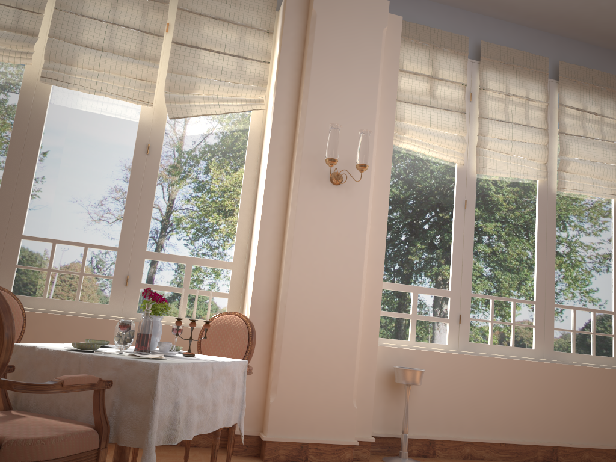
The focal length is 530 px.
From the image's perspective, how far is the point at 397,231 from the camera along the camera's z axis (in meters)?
4.46

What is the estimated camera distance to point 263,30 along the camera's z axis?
4187mm

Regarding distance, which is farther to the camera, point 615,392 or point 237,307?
point 615,392

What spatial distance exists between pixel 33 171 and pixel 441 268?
10.6 ft

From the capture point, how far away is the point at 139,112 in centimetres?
405

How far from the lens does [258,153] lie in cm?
424

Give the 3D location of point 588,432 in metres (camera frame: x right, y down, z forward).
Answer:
(2.35, 1.63, 4.47)

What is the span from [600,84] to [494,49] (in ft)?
3.85

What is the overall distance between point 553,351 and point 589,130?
6.95 feet

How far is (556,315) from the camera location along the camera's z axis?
15.6 feet

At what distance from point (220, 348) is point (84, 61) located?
2.26 m

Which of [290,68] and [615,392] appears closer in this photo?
[290,68]

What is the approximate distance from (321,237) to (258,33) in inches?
68.0

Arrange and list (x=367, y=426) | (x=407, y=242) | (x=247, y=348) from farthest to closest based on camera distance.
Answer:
1. (x=407, y=242)
2. (x=367, y=426)
3. (x=247, y=348)

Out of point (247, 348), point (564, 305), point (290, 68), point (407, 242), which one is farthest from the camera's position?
point (564, 305)

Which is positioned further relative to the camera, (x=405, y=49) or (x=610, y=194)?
(x=610, y=194)

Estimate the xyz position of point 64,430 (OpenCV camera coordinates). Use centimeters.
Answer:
(-84, 67, 184)

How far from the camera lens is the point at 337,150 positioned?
359cm

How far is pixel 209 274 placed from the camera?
401 cm

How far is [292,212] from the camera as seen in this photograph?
3.73 metres

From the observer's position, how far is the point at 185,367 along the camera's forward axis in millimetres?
2159

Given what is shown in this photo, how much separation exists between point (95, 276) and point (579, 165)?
4291mm

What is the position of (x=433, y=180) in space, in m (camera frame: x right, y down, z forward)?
(1.09, -0.50, 4.62)
